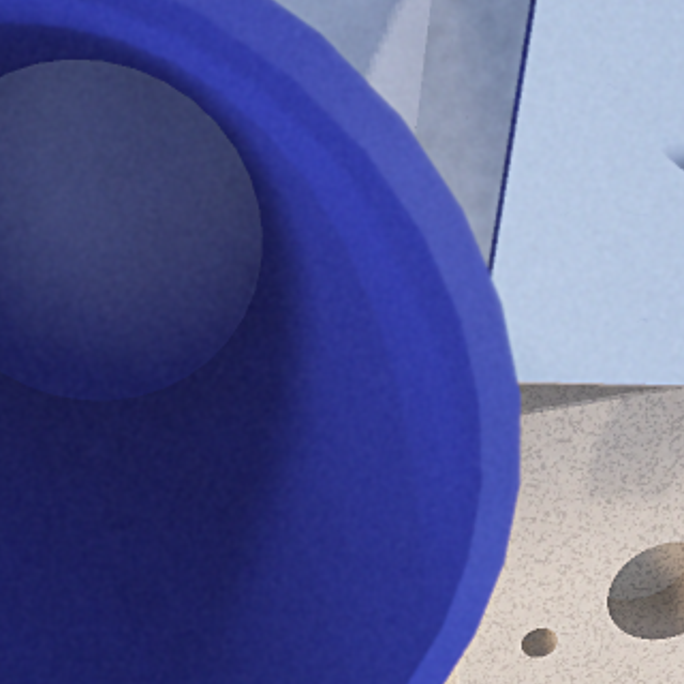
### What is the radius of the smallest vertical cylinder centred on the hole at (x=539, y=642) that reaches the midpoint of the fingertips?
5.8cm

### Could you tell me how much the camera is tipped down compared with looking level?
68 degrees

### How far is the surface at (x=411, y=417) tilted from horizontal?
81 degrees

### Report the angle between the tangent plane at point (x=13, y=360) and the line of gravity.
90 degrees

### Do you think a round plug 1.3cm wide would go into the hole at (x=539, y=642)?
no

